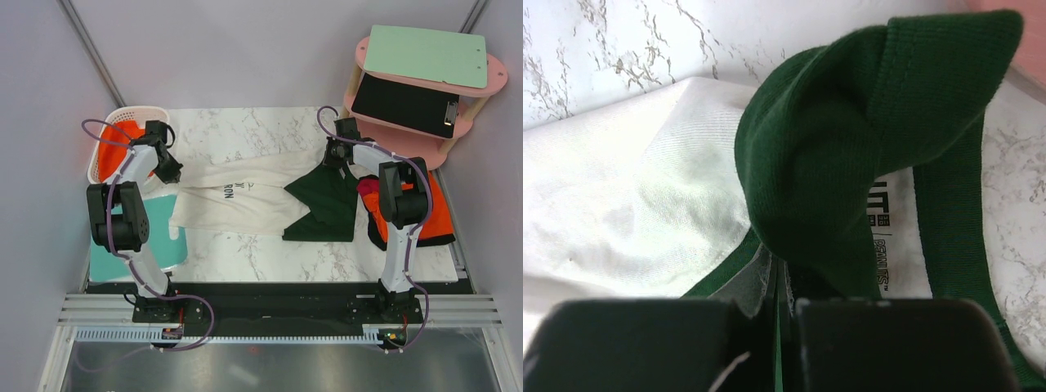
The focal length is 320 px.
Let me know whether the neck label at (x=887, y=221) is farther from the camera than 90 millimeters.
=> Yep
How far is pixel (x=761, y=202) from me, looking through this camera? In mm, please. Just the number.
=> 91
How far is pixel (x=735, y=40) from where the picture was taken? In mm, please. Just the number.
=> 135
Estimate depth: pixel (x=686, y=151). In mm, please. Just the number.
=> 136
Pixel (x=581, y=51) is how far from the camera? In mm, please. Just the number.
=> 157
